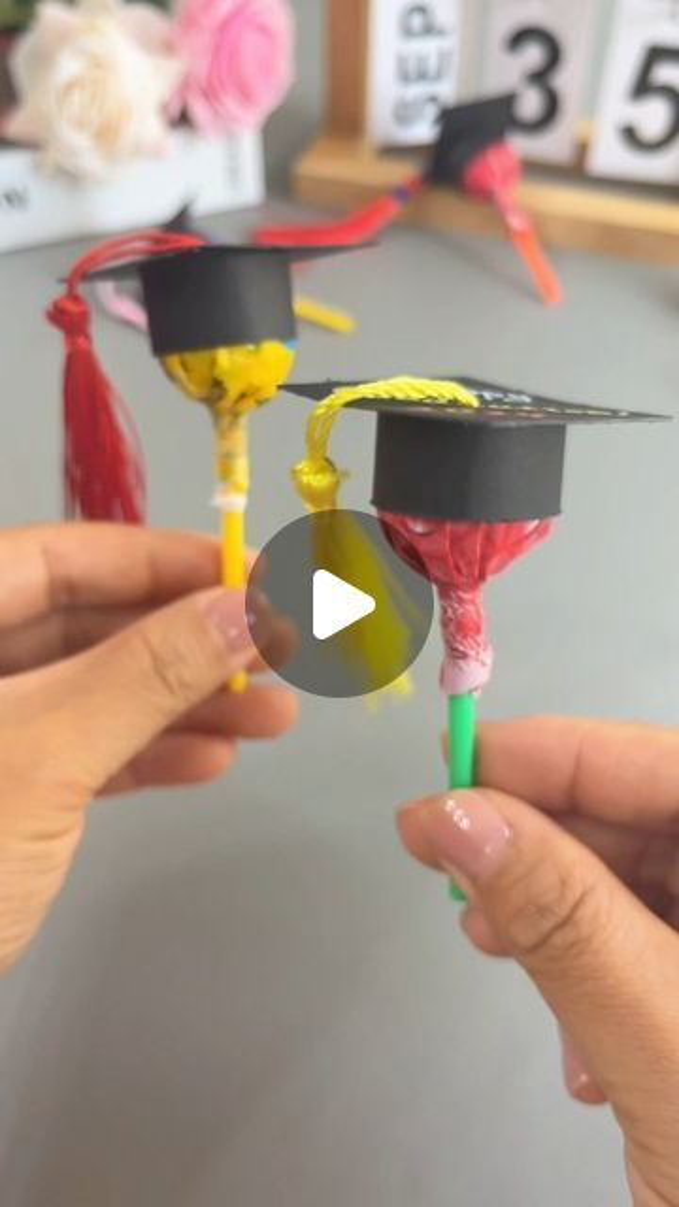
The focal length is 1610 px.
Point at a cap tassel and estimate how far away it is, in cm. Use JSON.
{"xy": [97, 395], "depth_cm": 31.9}
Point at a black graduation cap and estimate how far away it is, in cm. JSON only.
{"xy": [474, 451], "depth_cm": 23.6}
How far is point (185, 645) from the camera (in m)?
0.282
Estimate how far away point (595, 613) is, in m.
0.387
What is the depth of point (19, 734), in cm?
27.5
